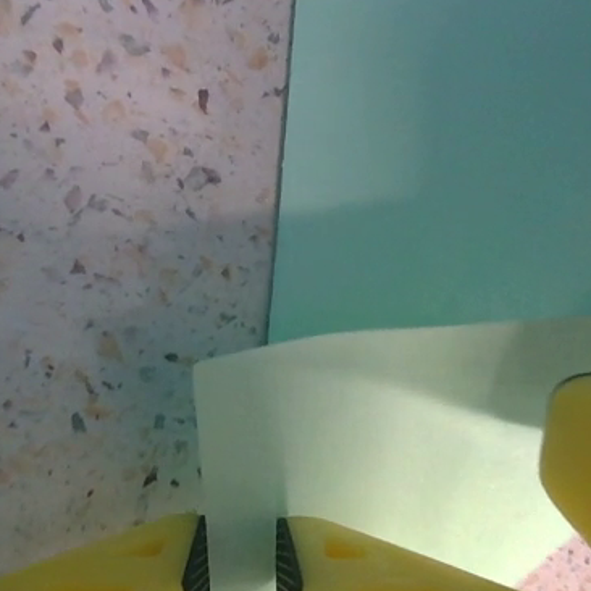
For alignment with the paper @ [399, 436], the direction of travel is right.
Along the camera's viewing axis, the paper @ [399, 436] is 10 cm out.
